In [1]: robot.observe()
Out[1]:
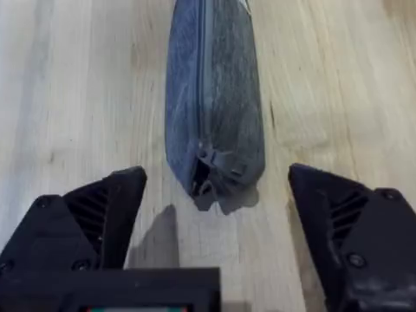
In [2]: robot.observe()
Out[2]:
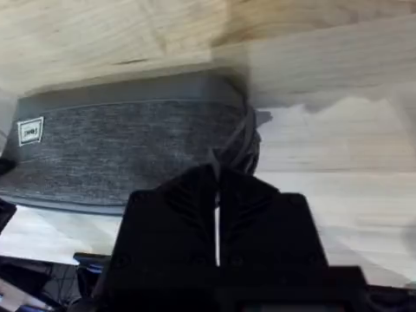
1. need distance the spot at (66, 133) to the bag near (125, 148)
~57 mm
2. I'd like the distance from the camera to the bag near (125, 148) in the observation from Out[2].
~218 mm
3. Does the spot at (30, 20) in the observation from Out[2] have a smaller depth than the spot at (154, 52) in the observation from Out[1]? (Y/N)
Y
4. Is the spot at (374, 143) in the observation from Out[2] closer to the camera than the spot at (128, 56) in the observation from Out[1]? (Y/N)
Y
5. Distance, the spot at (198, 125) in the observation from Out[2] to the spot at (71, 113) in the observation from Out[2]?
~103 mm
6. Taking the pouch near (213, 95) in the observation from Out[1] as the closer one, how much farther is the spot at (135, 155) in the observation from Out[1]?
~83 mm
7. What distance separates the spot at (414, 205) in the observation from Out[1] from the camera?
~257 mm
